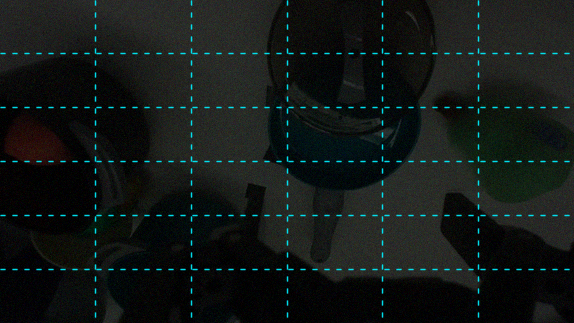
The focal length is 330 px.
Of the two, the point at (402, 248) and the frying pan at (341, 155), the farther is the point at (402, 248).
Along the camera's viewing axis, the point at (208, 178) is 12 in out.
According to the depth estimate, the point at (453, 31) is 9 in from the camera.
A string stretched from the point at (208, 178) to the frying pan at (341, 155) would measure 5 in.
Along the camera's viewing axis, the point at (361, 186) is 11 in out.
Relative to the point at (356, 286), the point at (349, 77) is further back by 5 in.
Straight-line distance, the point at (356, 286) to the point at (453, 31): 8 in.
